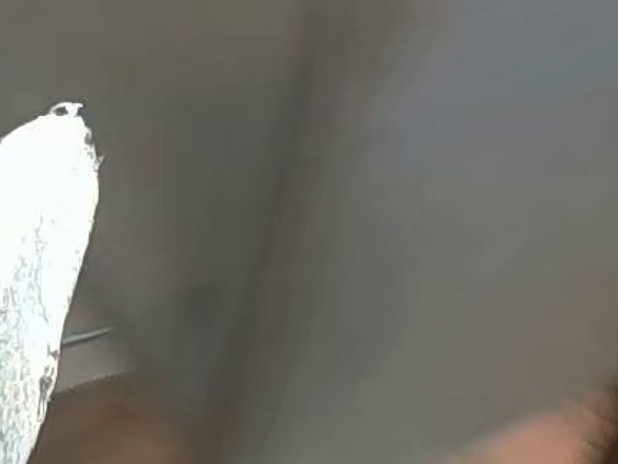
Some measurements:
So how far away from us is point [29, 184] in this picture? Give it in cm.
11
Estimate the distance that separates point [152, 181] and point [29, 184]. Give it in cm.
32
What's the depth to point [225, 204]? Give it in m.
0.43
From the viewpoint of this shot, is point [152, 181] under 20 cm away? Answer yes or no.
No
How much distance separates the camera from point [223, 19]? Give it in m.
0.57
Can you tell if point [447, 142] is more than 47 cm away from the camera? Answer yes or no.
No
